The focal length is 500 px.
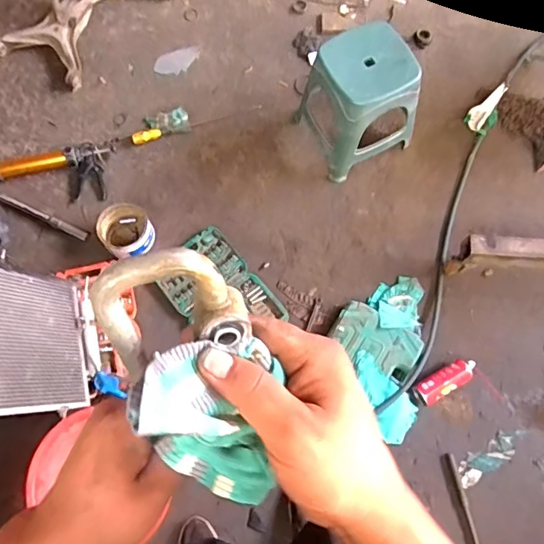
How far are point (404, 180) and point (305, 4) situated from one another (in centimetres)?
78.3

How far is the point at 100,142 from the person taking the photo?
5.552 feet

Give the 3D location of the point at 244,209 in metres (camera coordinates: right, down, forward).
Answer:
(-0.091, -0.206, 1.626)

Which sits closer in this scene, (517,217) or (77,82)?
(517,217)

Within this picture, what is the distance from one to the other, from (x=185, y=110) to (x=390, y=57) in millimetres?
718

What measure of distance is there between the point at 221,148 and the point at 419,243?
0.724m

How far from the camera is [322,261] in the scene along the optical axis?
1.546 m

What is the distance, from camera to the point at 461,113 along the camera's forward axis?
5.461 ft

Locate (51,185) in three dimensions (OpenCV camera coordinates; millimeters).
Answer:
(-720, -282, 1628)

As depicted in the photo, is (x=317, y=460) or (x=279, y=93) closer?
(x=317, y=460)

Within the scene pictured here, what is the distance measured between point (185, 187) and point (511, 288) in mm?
1071

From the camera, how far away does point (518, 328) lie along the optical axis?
58.32 inches

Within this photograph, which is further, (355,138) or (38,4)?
(38,4)

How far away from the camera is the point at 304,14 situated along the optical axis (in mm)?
1827

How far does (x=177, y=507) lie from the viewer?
1.339 metres

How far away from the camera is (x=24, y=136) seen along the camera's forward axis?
1709mm

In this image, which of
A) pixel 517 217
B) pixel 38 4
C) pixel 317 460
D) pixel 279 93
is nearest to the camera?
pixel 317 460

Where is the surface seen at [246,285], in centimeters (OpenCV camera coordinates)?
(-7.9, 4.2, 152.0)

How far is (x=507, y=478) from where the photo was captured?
136.5cm

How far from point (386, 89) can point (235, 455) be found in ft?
4.187

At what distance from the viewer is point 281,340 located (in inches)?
11.59

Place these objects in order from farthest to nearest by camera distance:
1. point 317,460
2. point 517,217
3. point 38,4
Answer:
1. point 38,4
2. point 517,217
3. point 317,460

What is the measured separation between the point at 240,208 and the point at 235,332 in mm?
1370
